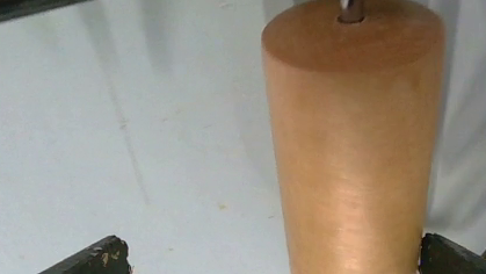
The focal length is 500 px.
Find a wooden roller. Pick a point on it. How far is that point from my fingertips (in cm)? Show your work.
Where the fingertips would meet: at (272, 245), depth ≈ 14.9 cm
Wooden roller: at (354, 72), depth ≈ 9.9 cm
Forward = object depth - fingertip depth = 9.9 - 14.9 = -5.0 cm
Right of the fingertips ≈ 1.6 cm
Down from the fingertips ≈ -4.0 cm
Straight-line distance = sqrt(forward^2 + right^2 + down^2) = sqrt((-5.0)^2 + 1.6^2 + (-4.0)^2) = 6.6 cm
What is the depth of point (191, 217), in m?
0.199
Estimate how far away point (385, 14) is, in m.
0.112
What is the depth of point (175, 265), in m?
0.225
